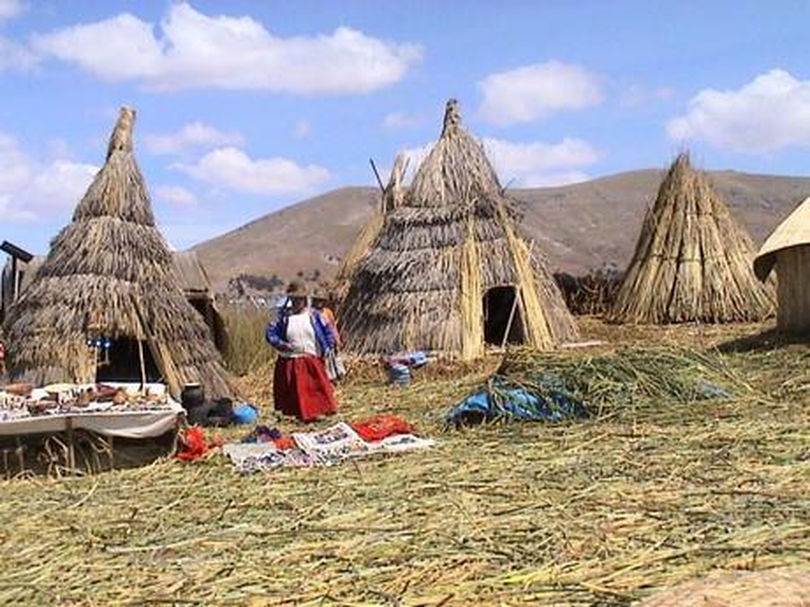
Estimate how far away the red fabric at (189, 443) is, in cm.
680.9
